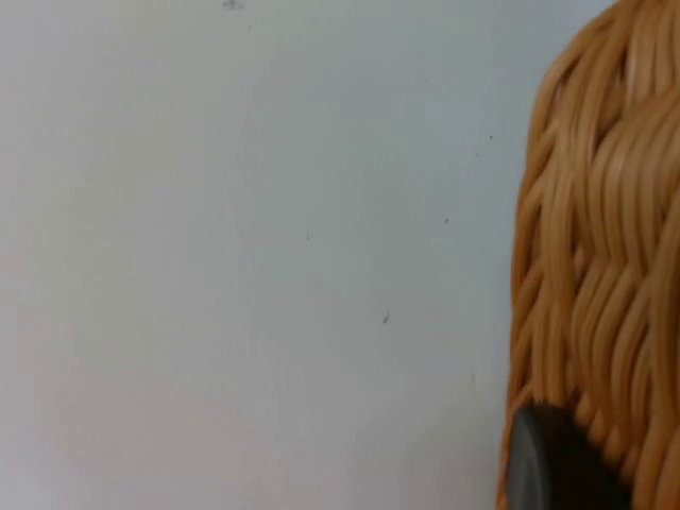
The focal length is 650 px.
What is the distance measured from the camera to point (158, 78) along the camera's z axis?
0.187 m

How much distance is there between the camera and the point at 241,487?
0.199 metres

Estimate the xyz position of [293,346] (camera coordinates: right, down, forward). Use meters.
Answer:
(-0.016, 0.025, 0.204)

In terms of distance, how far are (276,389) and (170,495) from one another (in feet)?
0.141

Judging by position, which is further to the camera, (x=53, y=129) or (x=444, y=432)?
(x=444, y=432)

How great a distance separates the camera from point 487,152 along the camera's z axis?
23.9 cm

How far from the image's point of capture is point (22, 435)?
177 millimetres

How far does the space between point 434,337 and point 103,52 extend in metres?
0.137

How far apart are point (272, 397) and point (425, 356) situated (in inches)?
2.22

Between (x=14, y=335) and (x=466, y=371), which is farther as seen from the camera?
(x=466, y=371)

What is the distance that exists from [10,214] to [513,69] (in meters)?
0.174

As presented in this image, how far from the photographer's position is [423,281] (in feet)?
0.747

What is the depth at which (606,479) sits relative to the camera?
97mm

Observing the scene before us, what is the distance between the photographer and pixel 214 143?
0.640ft

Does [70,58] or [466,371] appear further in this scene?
[466,371]

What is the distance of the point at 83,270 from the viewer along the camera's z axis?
7.14 inches

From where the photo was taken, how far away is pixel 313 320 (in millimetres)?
207

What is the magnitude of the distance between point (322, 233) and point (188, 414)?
69 millimetres

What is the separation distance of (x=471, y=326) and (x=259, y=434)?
3.36 inches

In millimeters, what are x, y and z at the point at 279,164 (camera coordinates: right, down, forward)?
(-20, -32, 204)

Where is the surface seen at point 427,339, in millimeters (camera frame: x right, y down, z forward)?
(29, 25, 226)
